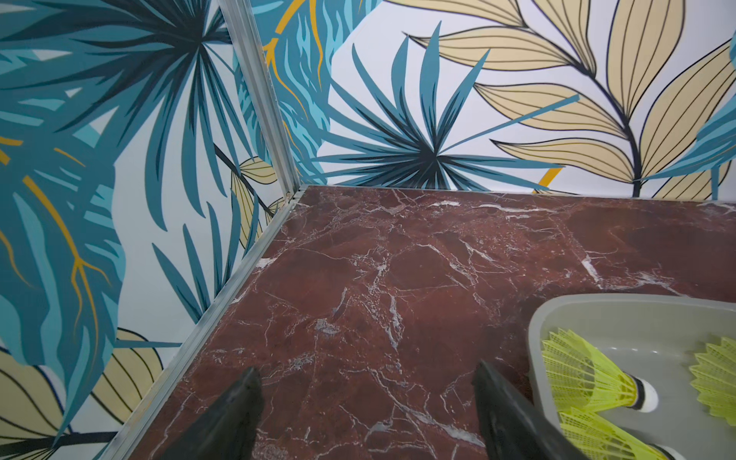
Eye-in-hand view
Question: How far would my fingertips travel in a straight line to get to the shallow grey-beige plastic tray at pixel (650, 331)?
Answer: Close to 31.0cm.

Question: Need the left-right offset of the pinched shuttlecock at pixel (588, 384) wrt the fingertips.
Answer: Best guess: 17.2cm to the right.

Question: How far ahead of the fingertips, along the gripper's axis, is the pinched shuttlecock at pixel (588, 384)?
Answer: Still 6.4cm.

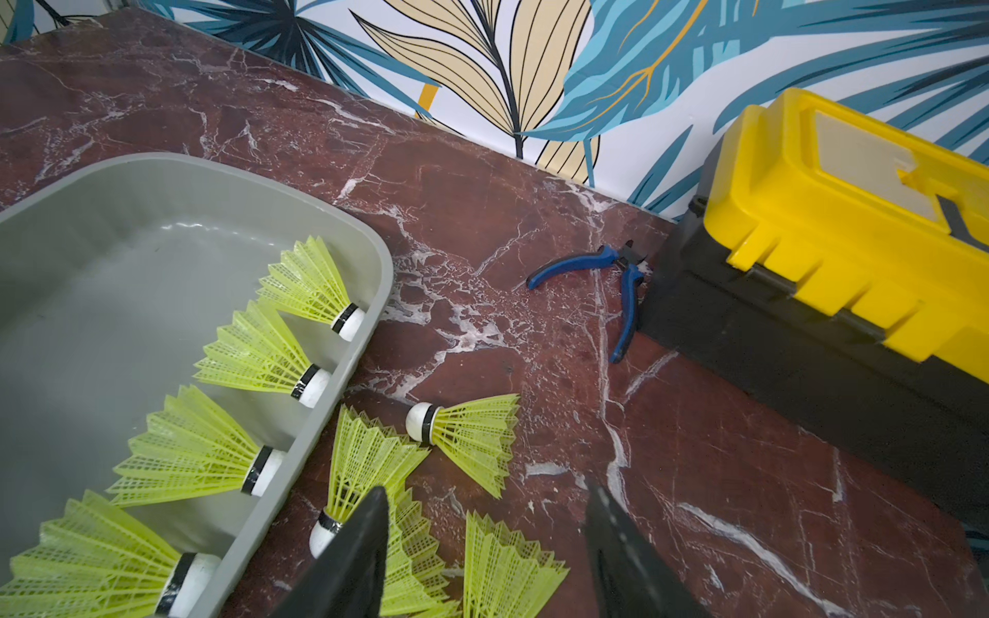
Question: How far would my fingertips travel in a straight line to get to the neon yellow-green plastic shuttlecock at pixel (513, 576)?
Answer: Close to 14.0cm.

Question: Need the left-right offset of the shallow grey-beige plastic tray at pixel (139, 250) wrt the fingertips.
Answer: Best guess: 30.2cm to the left.

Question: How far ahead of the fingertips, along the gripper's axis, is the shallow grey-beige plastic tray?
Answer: Still 22.2cm.

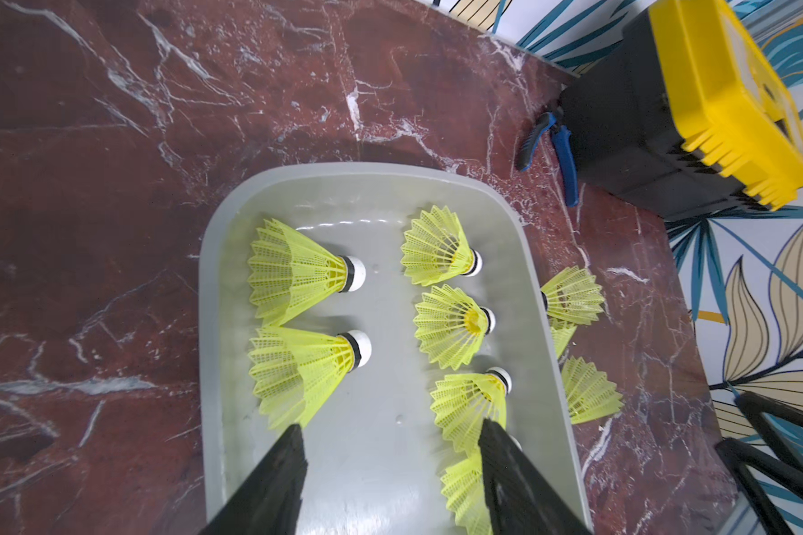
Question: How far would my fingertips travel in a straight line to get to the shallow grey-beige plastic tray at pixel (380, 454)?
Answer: Close to 16.6cm.

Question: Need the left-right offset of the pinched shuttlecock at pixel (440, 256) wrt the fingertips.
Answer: Best guess: 4.0cm to the right.

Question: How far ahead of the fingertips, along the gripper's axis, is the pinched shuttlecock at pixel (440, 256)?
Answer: Still 16.8cm.

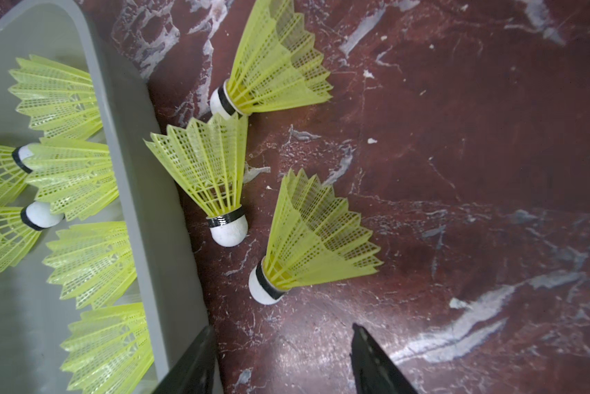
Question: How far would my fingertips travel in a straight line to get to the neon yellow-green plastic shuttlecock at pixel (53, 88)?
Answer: Close to 23.1cm.

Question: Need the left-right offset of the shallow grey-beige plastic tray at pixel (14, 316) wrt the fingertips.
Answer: Best guess: 28.3cm to the left.

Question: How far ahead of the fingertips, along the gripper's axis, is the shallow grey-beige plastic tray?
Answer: Still 10.5cm.

